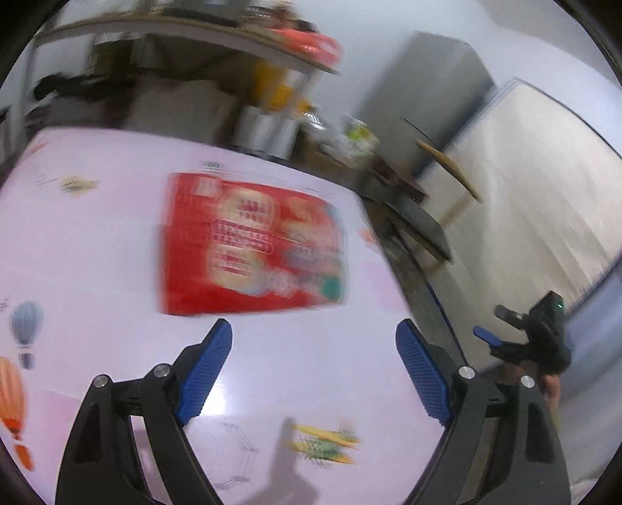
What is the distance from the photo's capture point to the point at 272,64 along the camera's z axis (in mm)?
1099

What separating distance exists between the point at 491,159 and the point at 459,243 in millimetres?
630

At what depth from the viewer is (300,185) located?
1.427 ft

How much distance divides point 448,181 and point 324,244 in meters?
1.560

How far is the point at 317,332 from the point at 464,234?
4.676ft

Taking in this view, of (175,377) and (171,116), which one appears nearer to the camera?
(175,377)

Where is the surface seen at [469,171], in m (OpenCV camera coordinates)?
(1.059, -0.611, 1.272)

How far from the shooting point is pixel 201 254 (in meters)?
0.198

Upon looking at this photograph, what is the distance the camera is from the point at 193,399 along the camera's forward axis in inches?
2.67

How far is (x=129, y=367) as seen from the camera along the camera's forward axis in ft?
0.423

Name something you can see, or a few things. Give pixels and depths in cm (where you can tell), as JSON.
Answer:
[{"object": "flat red printed wrapper", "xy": [249, 249], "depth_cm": 22.6}, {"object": "white mattress", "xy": [544, 202]}, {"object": "wooden chair", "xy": [420, 218], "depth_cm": 97.1}, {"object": "pale pink table", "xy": [97, 241]}]

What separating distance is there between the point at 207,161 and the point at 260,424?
14.89 inches

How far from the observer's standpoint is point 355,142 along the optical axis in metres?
1.563

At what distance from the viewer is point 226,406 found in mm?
153

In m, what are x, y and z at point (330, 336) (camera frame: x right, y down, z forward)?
(0.021, 0.082, 0.253)

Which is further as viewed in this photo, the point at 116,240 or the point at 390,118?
the point at 390,118

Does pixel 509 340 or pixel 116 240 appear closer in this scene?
pixel 116 240

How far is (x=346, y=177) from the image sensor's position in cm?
139.1
